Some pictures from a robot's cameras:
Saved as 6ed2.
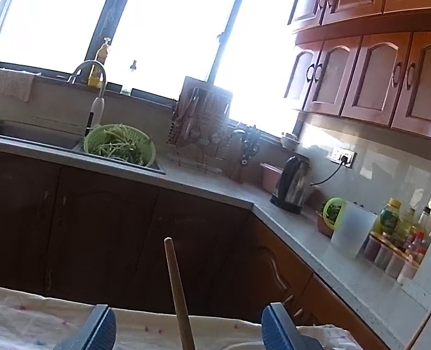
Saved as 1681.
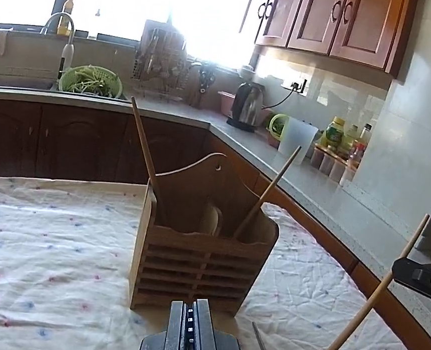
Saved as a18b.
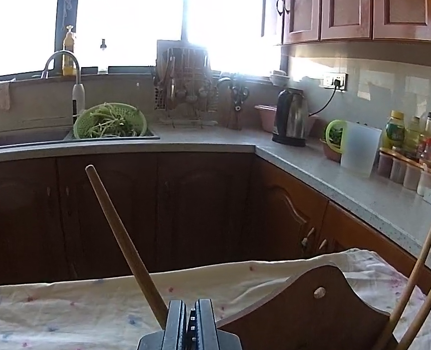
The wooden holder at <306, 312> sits 14.1 centimetres from the camera.
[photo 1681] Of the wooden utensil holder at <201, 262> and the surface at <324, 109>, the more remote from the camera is the surface at <324, 109>.
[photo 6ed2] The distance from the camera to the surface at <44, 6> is 138.9 centimetres.
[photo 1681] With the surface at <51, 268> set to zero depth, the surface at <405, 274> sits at -13.1 centimetres.
